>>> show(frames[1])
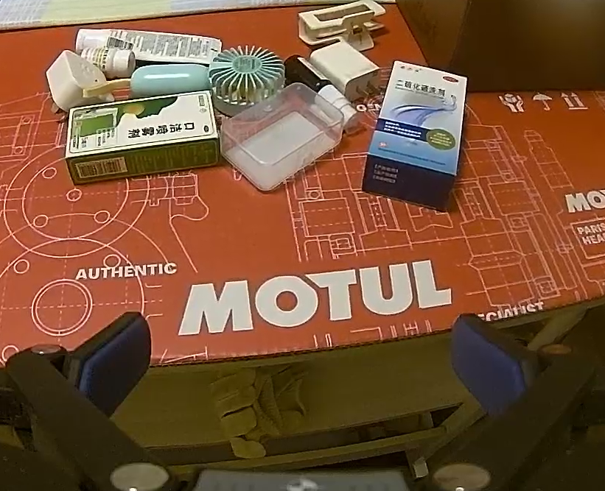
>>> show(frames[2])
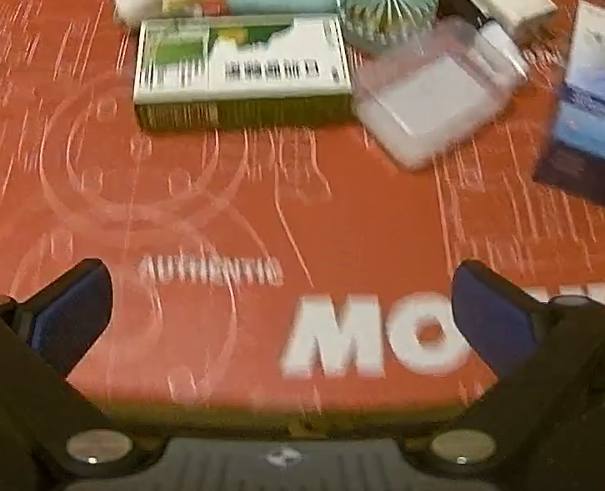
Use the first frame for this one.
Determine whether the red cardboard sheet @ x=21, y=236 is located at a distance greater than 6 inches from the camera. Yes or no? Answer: yes
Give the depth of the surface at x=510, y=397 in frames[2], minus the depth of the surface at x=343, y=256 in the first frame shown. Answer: -11.5 inches
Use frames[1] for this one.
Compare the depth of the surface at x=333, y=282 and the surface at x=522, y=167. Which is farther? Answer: the surface at x=522, y=167
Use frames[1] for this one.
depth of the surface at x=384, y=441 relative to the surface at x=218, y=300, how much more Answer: about 17.3 inches
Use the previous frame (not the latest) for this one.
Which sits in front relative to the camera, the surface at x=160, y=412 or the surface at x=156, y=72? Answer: the surface at x=156, y=72
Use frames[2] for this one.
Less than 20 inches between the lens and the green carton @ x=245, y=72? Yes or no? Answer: yes
